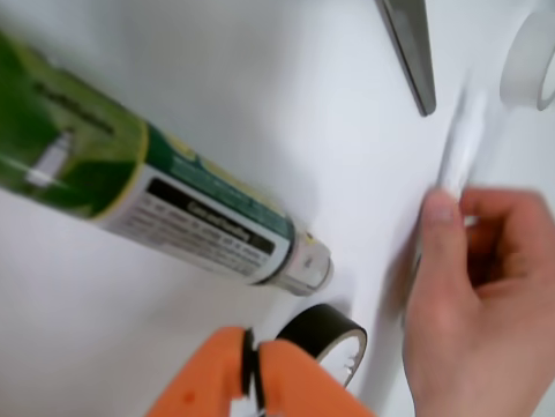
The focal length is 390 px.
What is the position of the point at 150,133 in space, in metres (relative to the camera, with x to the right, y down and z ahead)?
(-0.020, -0.012, 0.064)

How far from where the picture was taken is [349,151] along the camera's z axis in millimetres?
133

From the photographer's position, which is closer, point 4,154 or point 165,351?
point 4,154

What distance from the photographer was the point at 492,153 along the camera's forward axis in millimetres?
236

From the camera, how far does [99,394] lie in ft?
0.32

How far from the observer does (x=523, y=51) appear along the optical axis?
0.19 metres

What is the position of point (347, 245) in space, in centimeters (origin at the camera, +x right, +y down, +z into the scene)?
(2.8, 1.5, 15.7)

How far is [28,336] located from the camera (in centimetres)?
7.9

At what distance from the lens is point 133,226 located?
6.5 cm

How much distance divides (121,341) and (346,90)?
3.67 inches

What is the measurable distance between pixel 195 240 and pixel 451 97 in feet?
0.47

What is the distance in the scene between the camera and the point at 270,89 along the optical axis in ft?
0.33

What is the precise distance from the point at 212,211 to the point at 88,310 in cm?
4.0

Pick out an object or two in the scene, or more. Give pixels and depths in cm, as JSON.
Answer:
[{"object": "green-labelled marker", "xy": [109, 178], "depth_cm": 5.8}]

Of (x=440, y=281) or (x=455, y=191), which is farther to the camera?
(x=455, y=191)

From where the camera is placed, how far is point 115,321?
93 millimetres

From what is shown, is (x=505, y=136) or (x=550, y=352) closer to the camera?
(x=550, y=352)

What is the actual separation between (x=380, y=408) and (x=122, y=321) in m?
0.25
